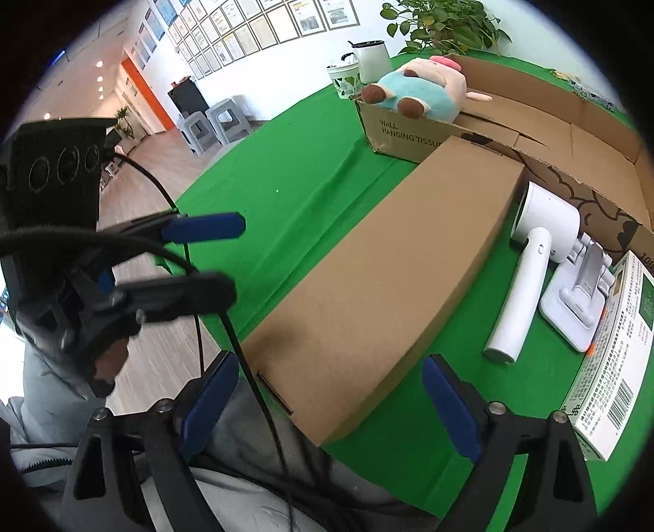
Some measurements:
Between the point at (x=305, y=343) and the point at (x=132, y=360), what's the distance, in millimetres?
roughly 1601 mm
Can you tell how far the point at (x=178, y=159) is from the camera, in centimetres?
roughly 232.1 cm
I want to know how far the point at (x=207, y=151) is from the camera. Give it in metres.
roughly 2.097 m
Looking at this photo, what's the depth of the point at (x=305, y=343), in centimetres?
roughly 13.5 cm
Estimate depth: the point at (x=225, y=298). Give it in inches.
roughly 4.0 in
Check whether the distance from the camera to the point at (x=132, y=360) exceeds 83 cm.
yes
